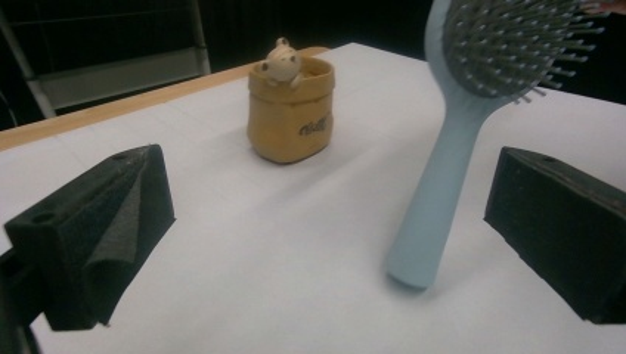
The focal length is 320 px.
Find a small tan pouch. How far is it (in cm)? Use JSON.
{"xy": [290, 111], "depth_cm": 26.7}
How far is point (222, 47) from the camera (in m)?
1.791
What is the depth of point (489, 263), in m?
0.212
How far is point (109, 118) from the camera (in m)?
0.399
